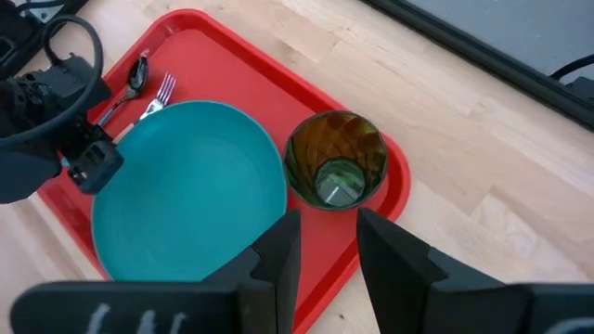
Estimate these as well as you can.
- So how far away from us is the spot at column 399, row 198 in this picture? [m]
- That's 0.33 m.
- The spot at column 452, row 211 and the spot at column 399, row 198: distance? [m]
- Around 0.06 m.
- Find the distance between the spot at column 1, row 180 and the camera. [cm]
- The depth is 24 cm.
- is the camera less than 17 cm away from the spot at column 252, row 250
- yes
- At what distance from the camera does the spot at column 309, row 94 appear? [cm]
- That's 39 cm.
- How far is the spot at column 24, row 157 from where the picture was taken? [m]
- I'd say 0.24 m.
